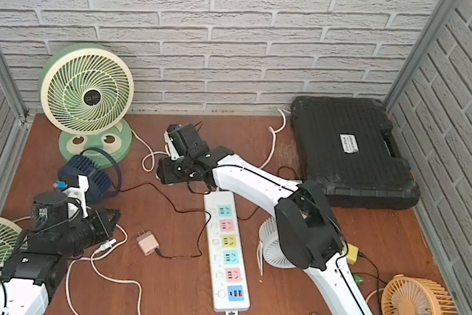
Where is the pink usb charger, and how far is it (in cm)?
(147, 241), 92.6 cm
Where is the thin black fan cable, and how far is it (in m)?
(136, 187), 1.020 m
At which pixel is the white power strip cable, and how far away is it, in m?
(277, 131), 1.189 m
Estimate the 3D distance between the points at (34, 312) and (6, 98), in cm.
82.2
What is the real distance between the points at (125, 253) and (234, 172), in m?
0.38
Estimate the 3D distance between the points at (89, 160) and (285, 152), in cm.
57.2
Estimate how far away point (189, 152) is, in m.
0.82
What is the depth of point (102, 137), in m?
1.12
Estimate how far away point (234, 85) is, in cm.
117.8
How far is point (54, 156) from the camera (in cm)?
111.0
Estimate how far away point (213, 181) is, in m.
0.78
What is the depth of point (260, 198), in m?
0.68
